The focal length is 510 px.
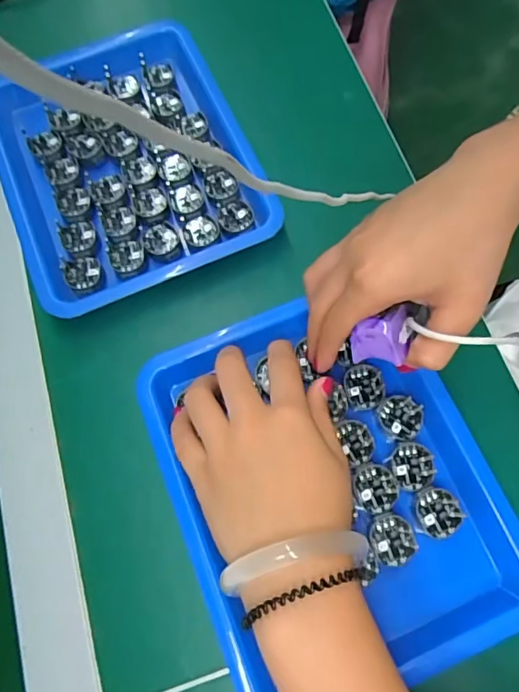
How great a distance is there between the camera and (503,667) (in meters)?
0.29

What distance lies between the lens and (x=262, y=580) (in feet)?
0.70

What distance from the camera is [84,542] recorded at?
31.3 centimetres

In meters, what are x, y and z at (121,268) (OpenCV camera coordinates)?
(-0.096, -0.054, 0.355)

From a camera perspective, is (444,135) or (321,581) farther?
(444,135)

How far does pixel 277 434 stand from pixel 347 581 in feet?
0.23

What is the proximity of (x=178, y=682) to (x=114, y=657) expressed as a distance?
1.52 inches

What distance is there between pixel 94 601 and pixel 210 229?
0.809ft

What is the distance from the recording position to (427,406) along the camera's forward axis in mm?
316

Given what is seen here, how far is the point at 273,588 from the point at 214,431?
79 millimetres

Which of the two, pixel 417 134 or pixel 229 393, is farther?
pixel 417 134

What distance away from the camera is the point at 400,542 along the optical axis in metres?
0.30

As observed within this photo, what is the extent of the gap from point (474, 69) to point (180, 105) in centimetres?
121.3

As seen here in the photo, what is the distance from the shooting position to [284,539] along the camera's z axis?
22.0cm

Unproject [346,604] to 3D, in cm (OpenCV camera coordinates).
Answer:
(3.5, 10.2, 20.5)

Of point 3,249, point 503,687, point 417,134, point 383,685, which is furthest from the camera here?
point 417,134

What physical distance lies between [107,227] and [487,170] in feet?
0.82

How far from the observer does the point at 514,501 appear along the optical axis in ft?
1.05

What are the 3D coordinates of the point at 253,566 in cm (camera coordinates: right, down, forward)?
(-0.3, 9.2, 21.7)

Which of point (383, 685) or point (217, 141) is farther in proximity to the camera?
point (217, 141)

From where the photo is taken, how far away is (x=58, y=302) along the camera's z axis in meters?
0.33

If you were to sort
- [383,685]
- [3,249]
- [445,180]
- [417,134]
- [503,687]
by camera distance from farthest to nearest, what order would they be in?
[417,134], [3,249], [503,687], [445,180], [383,685]

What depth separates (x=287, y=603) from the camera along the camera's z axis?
0.669 ft
